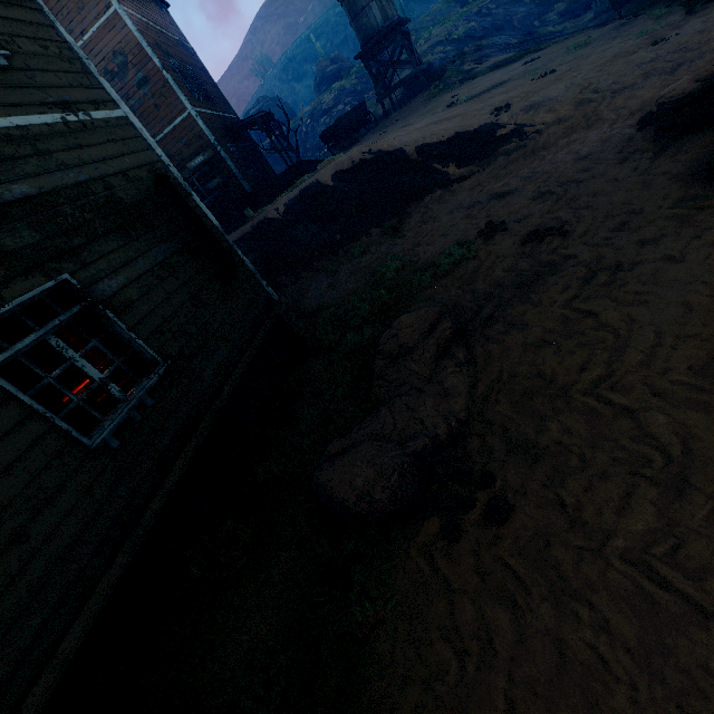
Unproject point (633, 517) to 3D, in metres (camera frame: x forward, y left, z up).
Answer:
(2.31, -1.79, -1.04)

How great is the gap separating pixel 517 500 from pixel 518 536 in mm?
280

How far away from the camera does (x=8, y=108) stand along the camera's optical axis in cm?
429

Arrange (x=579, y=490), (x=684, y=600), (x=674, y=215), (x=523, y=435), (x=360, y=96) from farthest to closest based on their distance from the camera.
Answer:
(x=360, y=96) → (x=674, y=215) → (x=523, y=435) → (x=579, y=490) → (x=684, y=600)

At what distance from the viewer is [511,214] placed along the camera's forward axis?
7.00 metres

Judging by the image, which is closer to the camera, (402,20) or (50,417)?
(50,417)

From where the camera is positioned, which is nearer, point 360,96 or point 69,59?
point 69,59

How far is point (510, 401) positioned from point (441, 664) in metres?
2.25

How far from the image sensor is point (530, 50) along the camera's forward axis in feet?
59.0

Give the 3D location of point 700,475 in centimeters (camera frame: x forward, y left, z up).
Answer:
(230, -221, -77)

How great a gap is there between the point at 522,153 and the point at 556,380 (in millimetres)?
8550

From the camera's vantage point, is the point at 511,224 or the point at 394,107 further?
the point at 394,107

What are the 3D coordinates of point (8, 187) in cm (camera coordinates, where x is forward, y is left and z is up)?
(396, 387, 188)

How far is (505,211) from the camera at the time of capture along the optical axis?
7.23m

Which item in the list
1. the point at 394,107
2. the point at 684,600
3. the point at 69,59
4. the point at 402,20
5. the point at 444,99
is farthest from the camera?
the point at 394,107

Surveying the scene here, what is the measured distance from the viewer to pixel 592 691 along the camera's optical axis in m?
1.88

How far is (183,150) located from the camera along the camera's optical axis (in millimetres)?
16781

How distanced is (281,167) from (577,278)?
40.5 meters

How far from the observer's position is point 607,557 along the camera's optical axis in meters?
2.24

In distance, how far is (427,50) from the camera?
98.0 feet

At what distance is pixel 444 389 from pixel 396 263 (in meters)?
4.76

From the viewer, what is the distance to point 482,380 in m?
3.99

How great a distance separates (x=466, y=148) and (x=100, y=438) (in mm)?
11602
